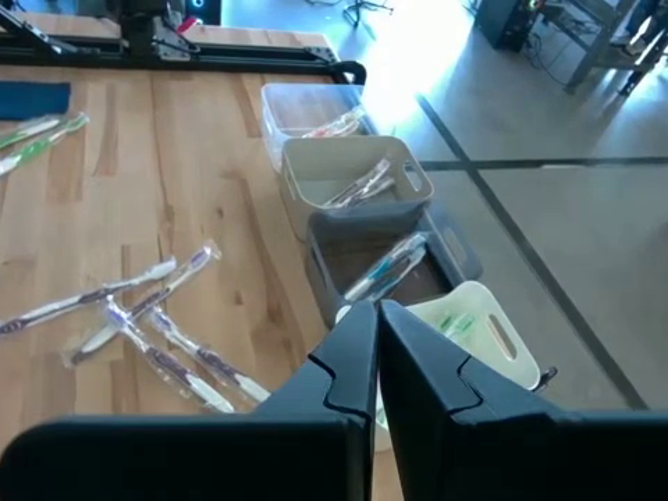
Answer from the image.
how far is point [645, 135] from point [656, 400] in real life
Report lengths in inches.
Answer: They're about 82.6 in apart.
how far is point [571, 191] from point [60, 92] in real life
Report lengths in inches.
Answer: They're about 92.9 in apart.
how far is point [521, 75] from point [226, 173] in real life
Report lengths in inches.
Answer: They're about 123.8 in apart.
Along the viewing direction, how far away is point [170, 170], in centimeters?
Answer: Looks like 65.9 cm.
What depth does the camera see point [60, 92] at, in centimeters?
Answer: 71.8 cm or so.
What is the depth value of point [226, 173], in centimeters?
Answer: 67.9 cm from the camera.
